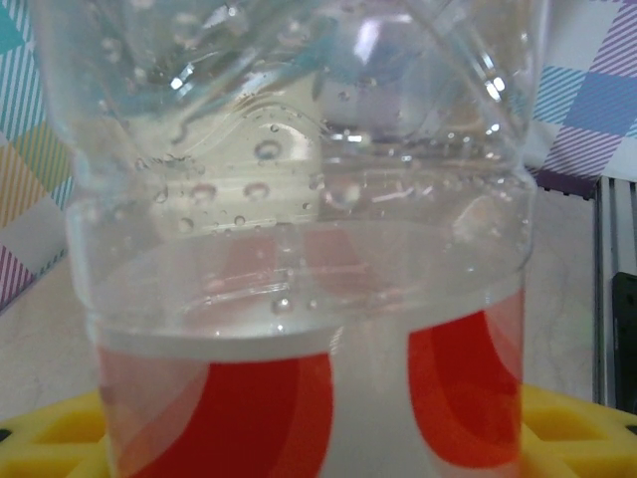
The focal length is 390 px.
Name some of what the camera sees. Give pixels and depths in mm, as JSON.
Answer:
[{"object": "wall", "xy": [582, 75], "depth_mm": 562}]

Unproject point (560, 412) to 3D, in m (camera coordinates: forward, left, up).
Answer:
(0.069, -0.045, -0.031)

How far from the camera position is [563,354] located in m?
0.448

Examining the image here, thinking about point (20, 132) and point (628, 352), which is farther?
point (20, 132)

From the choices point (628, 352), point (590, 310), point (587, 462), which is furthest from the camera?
point (590, 310)

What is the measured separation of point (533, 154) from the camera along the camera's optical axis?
26.52 inches

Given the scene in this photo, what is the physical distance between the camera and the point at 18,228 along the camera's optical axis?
533 millimetres

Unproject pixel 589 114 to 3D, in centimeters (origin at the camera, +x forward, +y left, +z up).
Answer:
(59.2, -42.4, 19.3)

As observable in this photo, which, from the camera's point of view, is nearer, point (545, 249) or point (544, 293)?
point (544, 293)

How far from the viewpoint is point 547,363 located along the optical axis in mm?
442

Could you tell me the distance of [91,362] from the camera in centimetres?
46.7

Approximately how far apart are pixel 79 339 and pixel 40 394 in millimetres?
71

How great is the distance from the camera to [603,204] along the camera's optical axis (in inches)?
23.75

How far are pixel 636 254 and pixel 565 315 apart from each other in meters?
0.164

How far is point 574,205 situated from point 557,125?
5.21 inches

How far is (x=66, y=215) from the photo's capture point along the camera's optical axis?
591mm

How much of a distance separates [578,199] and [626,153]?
100mm

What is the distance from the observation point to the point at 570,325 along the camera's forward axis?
472 millimetres
